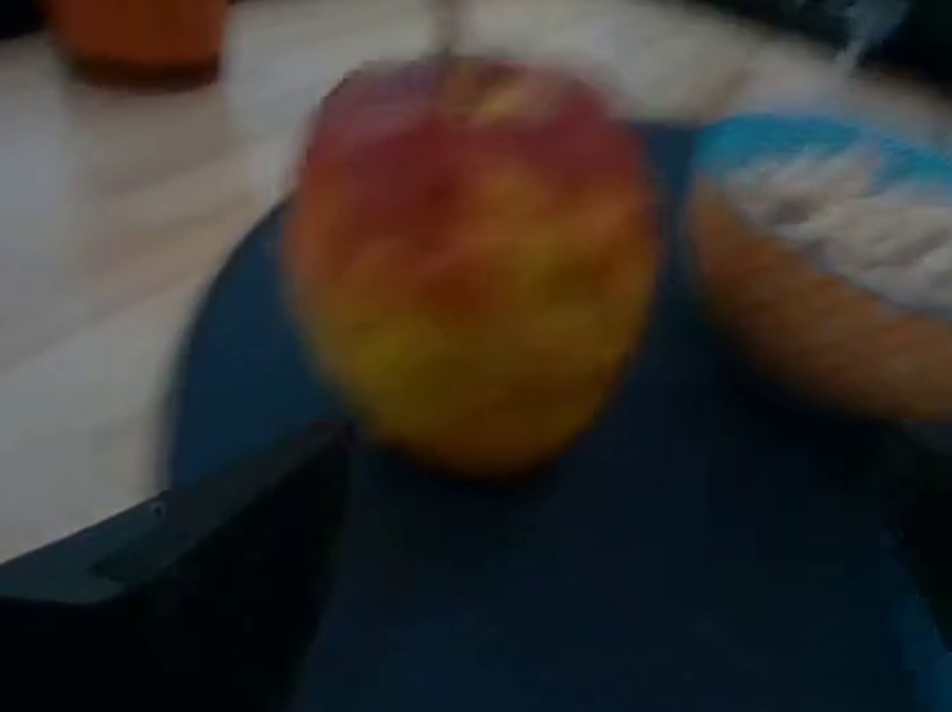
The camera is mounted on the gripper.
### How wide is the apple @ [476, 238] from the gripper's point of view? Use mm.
My estimate is 71 millimeters.

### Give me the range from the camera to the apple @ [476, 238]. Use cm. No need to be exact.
Roughly 12 centimeters.

